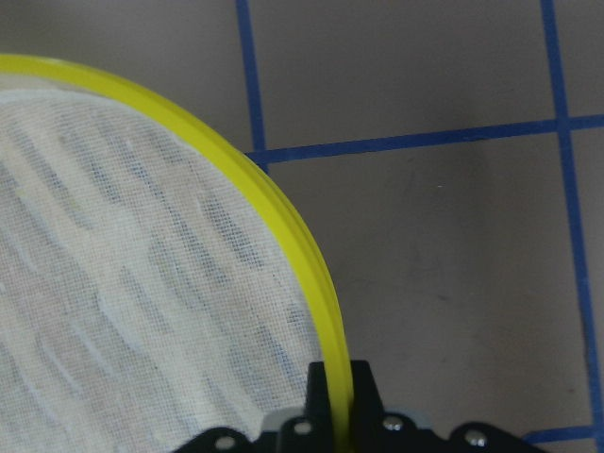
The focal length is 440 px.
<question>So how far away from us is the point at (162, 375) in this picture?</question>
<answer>16.3 centimetres, roughly.</answer>
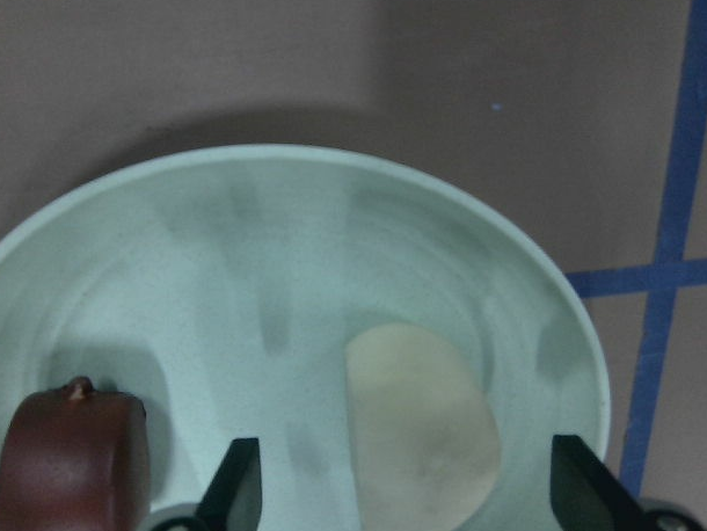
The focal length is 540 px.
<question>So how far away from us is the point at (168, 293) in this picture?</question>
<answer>16.2 centimetres, roughly.</answer>
